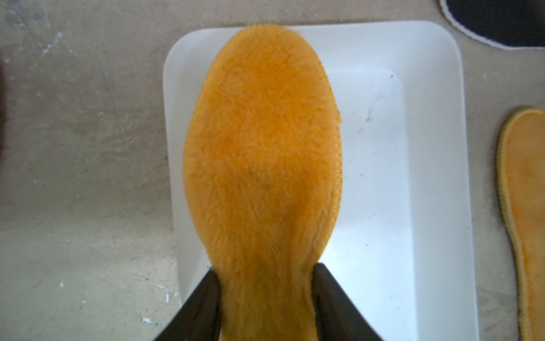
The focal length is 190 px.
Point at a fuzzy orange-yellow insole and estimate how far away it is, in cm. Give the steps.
Position in the image: (264, 176)
Edges: (184, 182), (341, 182)
Size in pixels = 341 − 184 = 157 px
Physical size ≈ 7.1 cm
Distance from the camera = focal length × physical size ÷ size in pixels = 190 × 7.1 ÷ 157 = 8.6 cm
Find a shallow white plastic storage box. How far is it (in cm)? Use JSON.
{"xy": [398, 257], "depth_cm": 15.8}
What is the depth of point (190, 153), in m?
0.09
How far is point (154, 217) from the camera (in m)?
0.15
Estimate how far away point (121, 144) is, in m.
0.15
